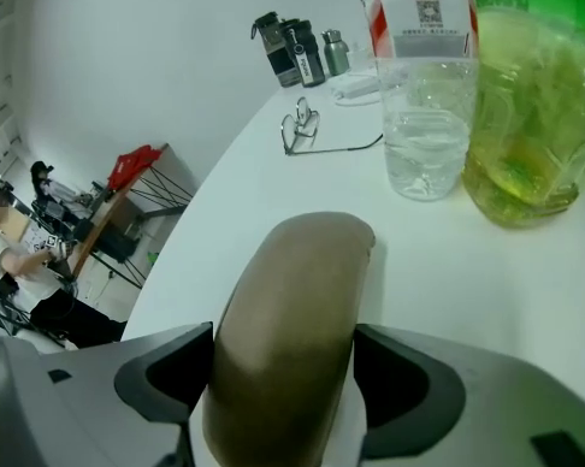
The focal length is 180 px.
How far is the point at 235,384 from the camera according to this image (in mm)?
72

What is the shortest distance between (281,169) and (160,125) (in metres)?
1.235

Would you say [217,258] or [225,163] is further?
[225,163]

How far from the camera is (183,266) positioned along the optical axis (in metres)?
0.198

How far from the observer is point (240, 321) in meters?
0.086

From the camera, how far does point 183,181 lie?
1367 mm

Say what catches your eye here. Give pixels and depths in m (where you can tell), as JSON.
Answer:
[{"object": "clear water bottle", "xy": [423, 70]}, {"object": "case", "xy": [291, 335], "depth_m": 0.079}, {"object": "green bottle", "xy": [538, 83]}]

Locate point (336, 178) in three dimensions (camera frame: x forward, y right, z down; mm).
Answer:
(194, 48, -60)

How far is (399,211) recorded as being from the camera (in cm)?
14.7

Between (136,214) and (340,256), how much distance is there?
116.16 inches

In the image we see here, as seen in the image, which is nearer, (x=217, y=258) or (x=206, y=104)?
(x=217, y=258)

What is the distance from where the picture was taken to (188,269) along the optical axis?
0.193 m

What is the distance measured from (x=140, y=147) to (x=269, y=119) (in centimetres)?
129.1

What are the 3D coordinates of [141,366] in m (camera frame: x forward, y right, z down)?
(0.046, -0.057, 0.051)

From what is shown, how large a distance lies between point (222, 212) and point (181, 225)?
81mm

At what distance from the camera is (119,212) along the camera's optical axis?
1789 millimetres

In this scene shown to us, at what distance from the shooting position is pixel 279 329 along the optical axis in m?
0.080

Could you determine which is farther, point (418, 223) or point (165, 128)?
point (165, 128)
